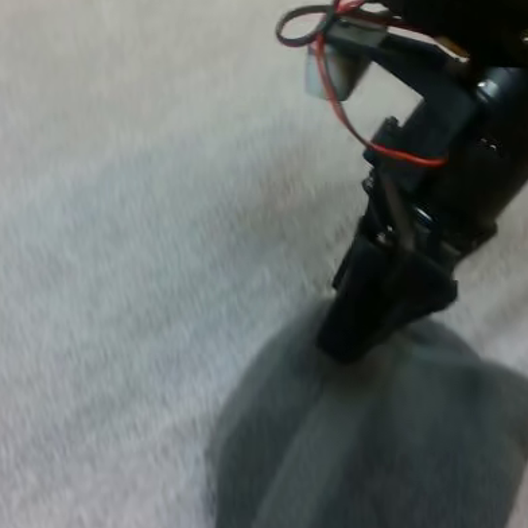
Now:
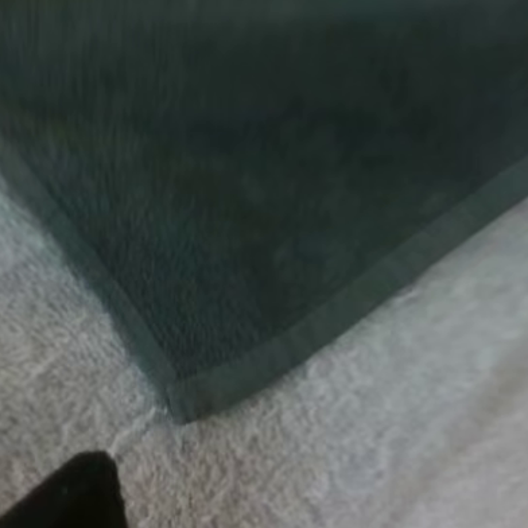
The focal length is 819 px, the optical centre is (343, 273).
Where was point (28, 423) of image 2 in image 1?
[86, 386]
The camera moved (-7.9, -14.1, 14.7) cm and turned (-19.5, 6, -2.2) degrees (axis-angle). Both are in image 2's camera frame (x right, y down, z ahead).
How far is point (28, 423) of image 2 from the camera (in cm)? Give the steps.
In image 1: (86, 386)
Lens distortion: small
Without the rotation = (86, 386) rotated by (19.5, -6, 2.2) degrees = (-16, 91)
Shift in y = 91 - 423 = -332 px
Pixels from centre = 91 - 273 = -182 px
Depth = (focal length * move down - pixels from centre * move ahead) / shift = (819 * (-14.1) - (-182) * 14.7) / (-332) = (-11547.9 - (-2675.4)) / (-332) = -8872.5 / (-332) = 26.7 cm
